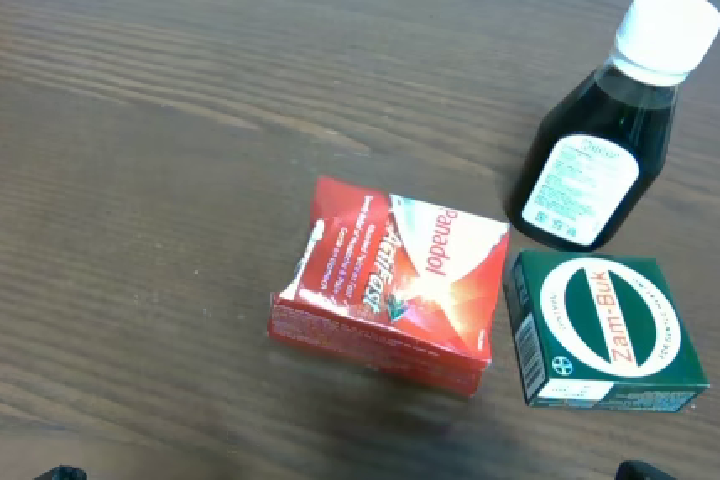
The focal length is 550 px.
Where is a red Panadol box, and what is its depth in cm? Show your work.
Pixel: (388, 299)
Endpoints: (305, 257), (492, 311)
Size in the image = √((492 - 305)² + (311 - 257)²) = 195 px
Actual size ≈ 7.5 cm
Distance = focal length × actual size / size in the image = 550 × 7.5 / 195 = 21.2 cm
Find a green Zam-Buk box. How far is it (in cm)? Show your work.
Pixel: (605, 341)
Endpoints: (514, 327), (686, 335)
Size in the image = √((686 - 514)² + (335 - 327)²) = 172 px
Actual size ≈ 6.6 cm
Distance = focal length × actual size / size in the image = 550 × 6.6 / 172 = 21.1 cm
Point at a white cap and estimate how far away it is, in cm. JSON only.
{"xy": [672, 24], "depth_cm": 18.6}
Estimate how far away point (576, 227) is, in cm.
25.4
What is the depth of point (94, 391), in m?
0.209
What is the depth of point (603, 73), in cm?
20.9
